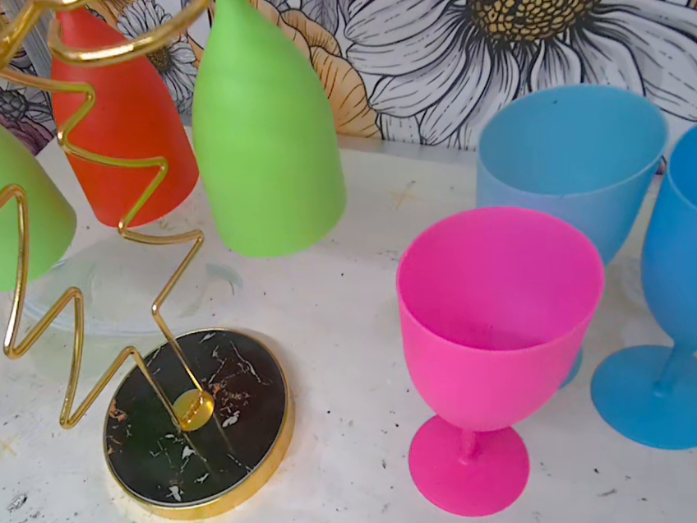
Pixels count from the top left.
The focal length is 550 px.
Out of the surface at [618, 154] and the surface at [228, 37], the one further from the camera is the surface at [618, 154].
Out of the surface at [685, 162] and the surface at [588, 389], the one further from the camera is the surface at [588, 389].
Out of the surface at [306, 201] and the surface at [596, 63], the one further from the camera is the surface at [596, 63].
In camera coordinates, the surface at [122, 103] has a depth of 33.1 centimeters.
